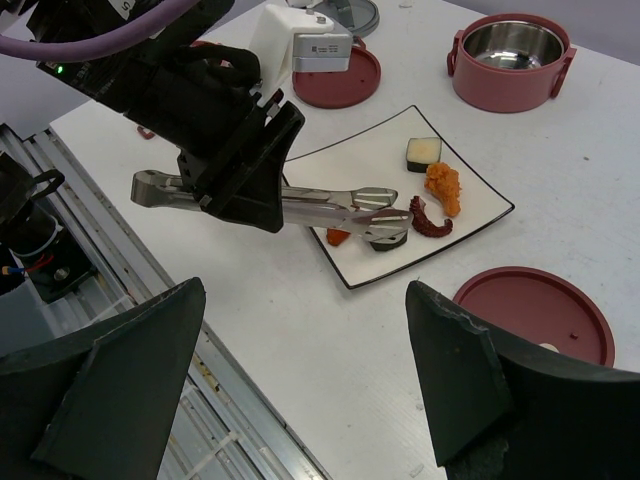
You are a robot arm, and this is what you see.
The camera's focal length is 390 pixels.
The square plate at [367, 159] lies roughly 405 mm from the fingertips.
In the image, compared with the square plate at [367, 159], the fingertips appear lower.
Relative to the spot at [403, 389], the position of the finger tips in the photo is higher.
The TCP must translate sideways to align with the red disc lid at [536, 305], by 225 mm right.
